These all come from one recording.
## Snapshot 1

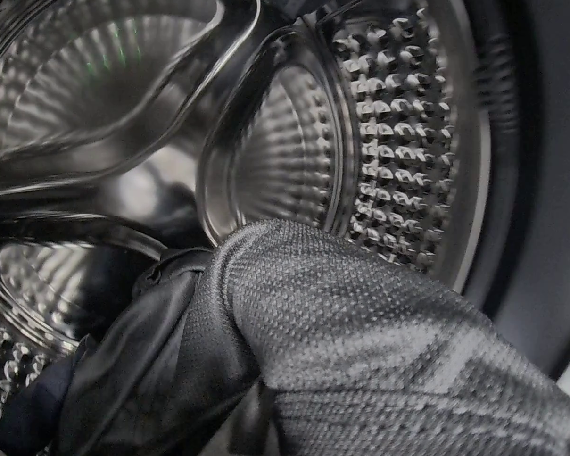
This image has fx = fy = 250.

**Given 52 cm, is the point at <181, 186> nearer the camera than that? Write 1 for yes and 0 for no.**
1

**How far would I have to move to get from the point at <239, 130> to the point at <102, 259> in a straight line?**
Roughly 20 cm.

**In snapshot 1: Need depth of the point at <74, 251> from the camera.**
Roughly 21 cm.

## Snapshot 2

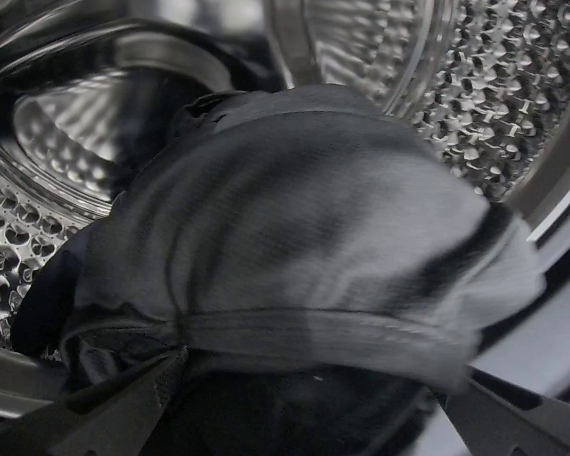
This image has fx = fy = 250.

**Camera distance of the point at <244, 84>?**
Roughly 18 cm.

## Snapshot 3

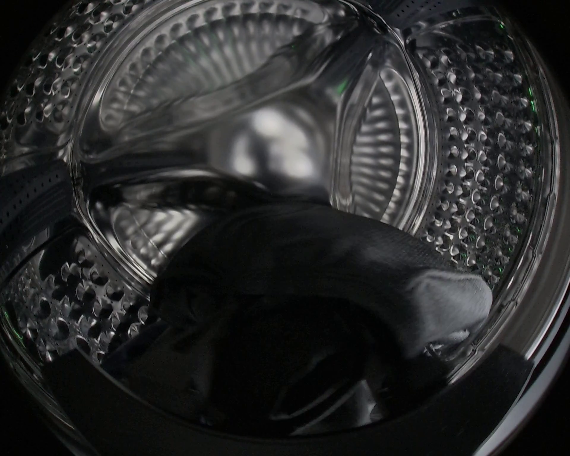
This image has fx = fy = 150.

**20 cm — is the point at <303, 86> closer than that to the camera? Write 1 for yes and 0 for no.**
1

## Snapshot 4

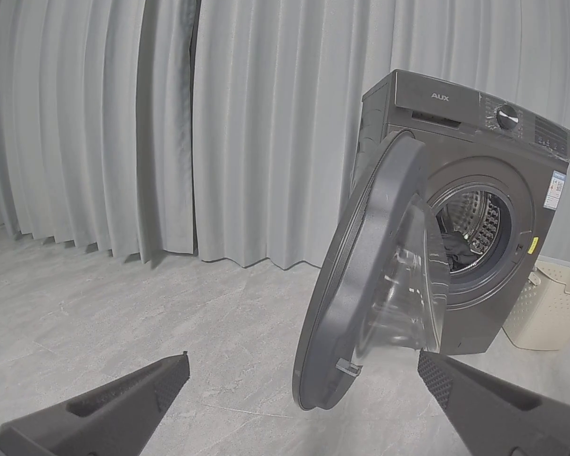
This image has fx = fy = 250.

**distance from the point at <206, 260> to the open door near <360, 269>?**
Roughly 113 cm.

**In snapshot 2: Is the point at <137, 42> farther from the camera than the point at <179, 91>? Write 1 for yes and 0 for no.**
0

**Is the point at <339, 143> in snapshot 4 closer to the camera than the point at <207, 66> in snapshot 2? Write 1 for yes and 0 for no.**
0

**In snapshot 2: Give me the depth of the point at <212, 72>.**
Roughly 17 cm.

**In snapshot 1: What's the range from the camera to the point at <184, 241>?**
Roughly 24 cm.

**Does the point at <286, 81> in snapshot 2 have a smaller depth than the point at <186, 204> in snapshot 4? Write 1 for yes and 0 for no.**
1

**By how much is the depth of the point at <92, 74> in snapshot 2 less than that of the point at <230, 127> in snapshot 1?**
8 cm.

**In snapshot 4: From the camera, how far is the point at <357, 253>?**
Roughly 21 cm.

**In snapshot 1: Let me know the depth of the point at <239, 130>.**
Roughly 23 cm.

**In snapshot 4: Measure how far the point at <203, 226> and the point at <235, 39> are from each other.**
Roughly 86 cm.

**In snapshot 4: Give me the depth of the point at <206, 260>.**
Roughly 123 cm.

